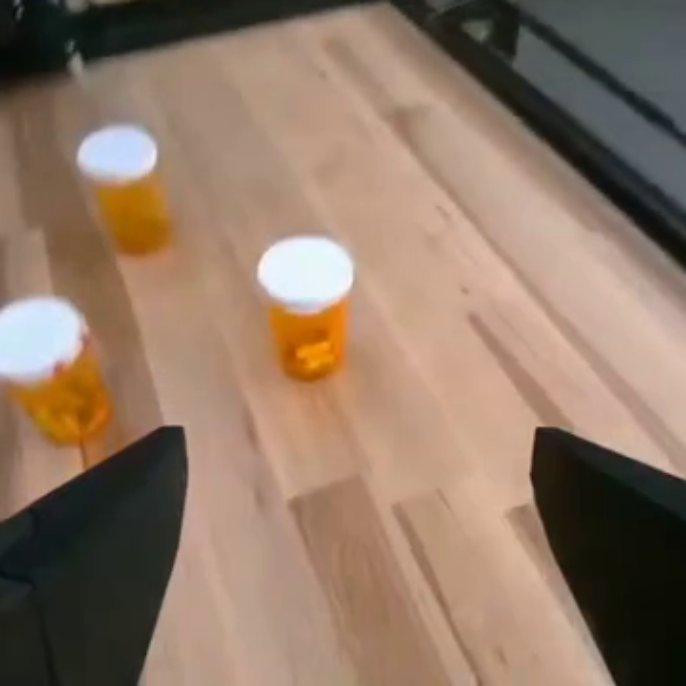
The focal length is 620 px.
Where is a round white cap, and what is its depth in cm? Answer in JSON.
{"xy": [119, 151], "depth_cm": 35.8}
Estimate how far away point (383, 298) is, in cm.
36.9
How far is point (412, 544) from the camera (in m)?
0.276
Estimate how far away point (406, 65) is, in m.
0.539
